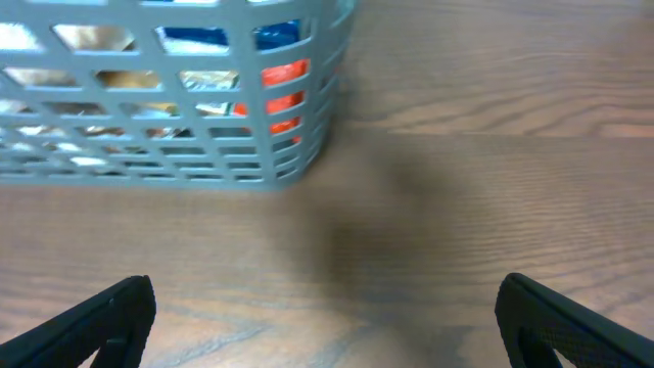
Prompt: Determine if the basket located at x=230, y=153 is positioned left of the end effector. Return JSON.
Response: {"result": true}

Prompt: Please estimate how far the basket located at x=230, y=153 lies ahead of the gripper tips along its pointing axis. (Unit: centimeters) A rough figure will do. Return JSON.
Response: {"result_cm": 13}

